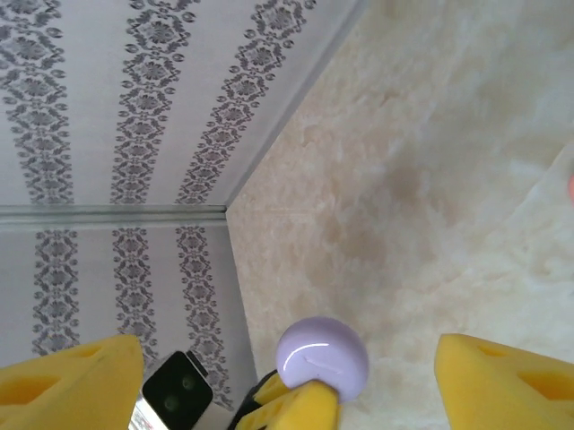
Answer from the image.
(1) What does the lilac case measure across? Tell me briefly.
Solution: Maybe 3.1 cm.
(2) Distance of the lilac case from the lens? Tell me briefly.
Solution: Close to 17.4 cm.
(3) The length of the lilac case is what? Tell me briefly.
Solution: around 4.7 cm
